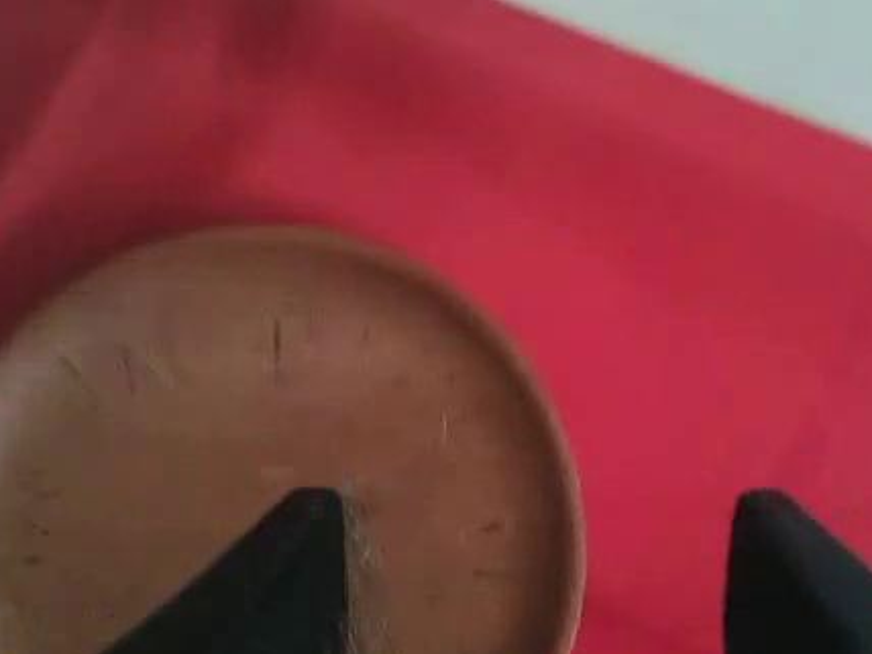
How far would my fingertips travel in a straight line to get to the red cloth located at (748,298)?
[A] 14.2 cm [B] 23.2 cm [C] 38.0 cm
[A]
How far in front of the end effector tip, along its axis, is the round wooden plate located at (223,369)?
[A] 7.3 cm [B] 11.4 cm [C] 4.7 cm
[B]
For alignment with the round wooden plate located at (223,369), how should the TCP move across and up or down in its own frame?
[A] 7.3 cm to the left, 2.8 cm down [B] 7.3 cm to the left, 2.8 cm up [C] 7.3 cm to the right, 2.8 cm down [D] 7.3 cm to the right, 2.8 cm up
[A]
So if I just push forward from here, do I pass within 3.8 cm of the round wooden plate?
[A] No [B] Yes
[A]
